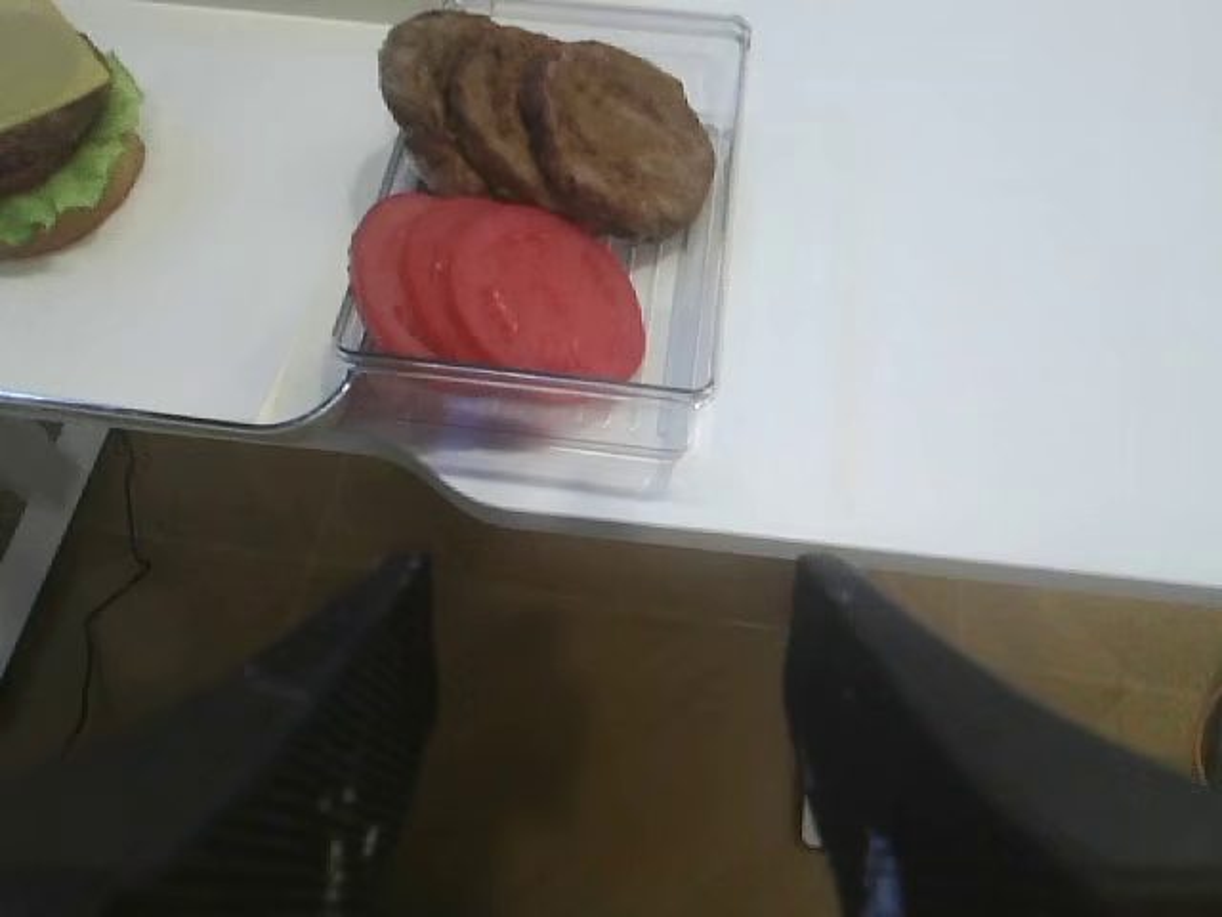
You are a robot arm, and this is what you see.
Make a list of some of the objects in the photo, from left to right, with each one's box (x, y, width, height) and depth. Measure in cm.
- yellow cheese slice: [0, 0, 109, 132], 38.5 cm
- green lettuce leaf: [0, 53, 143, 192], 38.7 cm
- brown burger bun: [0, 132, 145, 128], 39.0 cm
- brown burger patty: [0, 84, 109, 111], 37.7 cm
- clear plastic tray: [334, 0, 416, 462], 39.5 cm
- red tomato slice: [349, 193, 90, 164], 33.1 cm
- brown burger patty: [378, 11, 113, 184], 36.3 cm
- red tomato slice: [401, 197, 99, 166], 33.5 cm
- brown burger patty: [447, 27, 111, 181], 36.7 cm
- red tomato slice: [451, 204, 194, 176], 35.1 cm
- brown burger patty: [521, 42, 193, 197], 38.4 cm

